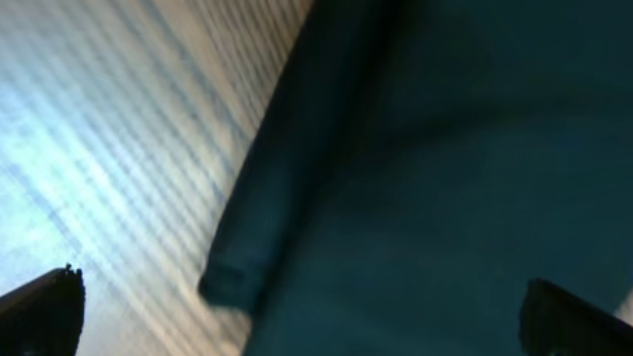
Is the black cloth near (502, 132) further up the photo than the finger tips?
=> Yes.
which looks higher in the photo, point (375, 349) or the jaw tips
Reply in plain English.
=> The jaw tips are higher in the photo.
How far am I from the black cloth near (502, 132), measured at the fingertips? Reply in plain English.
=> That's about 7.7 centimetres.
